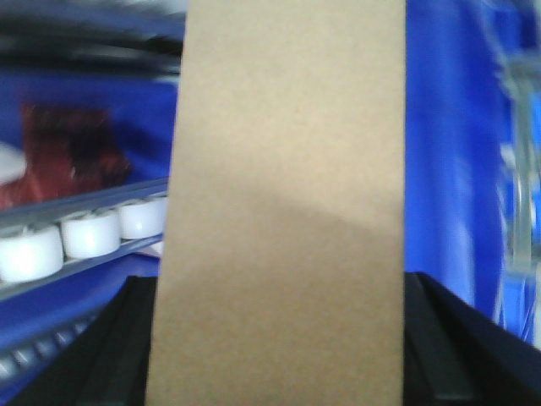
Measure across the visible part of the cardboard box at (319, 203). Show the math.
Physical size: about 4.7 cm
Opposite edges: (169, 202), (403, 204)
Size in the image = sqrt((403 - 169)^2 + (204 - 202)^2) = 234 px
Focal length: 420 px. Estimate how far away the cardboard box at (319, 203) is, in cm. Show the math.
Depth = focal length * physical size / size in the image = 420 * 4.7 / 234 = 8.4 cm
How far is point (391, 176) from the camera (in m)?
0.09
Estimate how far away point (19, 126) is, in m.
0.64
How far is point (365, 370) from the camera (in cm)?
7.8
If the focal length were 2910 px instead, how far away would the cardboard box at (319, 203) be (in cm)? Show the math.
Depth = focal length * physical size / size in the image = 2910 * 4.7 / 234 = 58.4 cm
